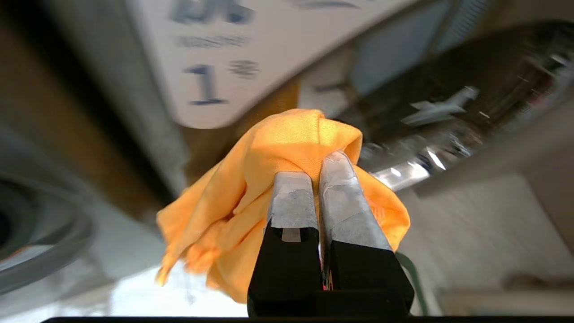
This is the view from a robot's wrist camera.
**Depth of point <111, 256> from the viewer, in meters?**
0.607 meters.

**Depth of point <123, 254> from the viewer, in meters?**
0.623 meters.

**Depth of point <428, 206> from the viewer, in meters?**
1.036 meters.

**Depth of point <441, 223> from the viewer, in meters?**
1.020 meters.

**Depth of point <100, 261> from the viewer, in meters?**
0.607 meters.

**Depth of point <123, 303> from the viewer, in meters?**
0.772 meters.

